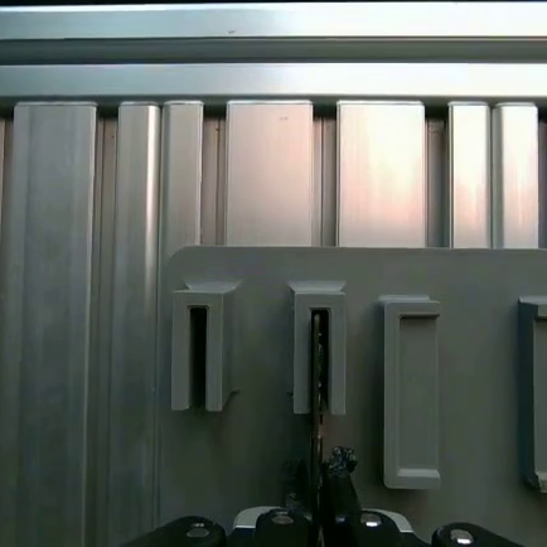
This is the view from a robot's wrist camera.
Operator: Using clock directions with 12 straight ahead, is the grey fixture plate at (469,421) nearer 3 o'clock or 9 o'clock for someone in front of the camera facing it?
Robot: 9 o'clock.
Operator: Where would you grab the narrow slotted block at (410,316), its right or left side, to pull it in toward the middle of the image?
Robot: Left.
